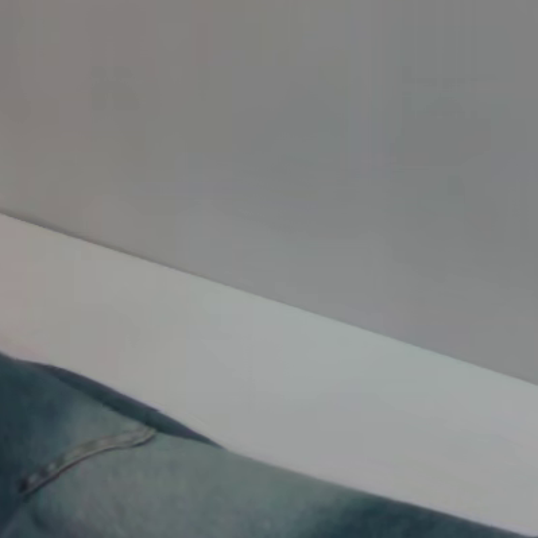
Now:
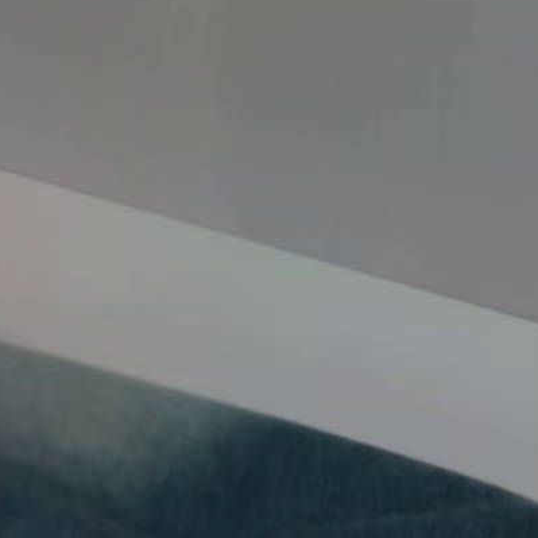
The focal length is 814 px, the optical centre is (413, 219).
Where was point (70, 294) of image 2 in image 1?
[265, 396]
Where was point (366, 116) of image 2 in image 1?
[512, 243]
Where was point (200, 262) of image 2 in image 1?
[369, 368]
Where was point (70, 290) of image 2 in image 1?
[265, 393]
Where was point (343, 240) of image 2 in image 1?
[494, 350]
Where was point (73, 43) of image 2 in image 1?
[270, 184]
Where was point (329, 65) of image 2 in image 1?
[479, 199]
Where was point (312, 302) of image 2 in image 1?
[467, 408]
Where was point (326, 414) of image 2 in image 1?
[481, 514]
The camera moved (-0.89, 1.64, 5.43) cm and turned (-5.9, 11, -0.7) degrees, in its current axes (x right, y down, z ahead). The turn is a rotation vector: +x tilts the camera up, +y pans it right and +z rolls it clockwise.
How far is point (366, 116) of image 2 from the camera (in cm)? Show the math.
Match in image 1: (512, 243)
Lens distortion: small
With the camera's turn undone = (512, 243) rotated by (5.9, -11, 0.7) degrees = (355, 159)
Parallax in y = 159 - 116 = 43 px
Pixels from centre = 159 - 219 = -60 px
Depth = (focal length * move down - pixels from centre * move ahead) / parallax = (814 * 1.64 - (-60) * 5.43) / 43 = (1334.96 - (-325.8)) / 43 = 1660.76 / 43 = 38.6 cm
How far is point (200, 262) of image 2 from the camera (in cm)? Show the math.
Match in image 1: (369, 368)
Lens distortion: small
With the camera's turn undone = (369, 368) rotated by (5.9, -11, 0.7) degrees = (209, 284)
Parallax in y = 284 - 262 = 22 px
Pixels from centre = 284 - 219 = 65 px
Depth = (focal length * move down - pixels from centre * move ahead) / parallax = (814 * 1.64 - 65 * 5.43) / 22 = (1334.96 - 352.95) / 22 = 982.01 / 22 = 44.6 cm
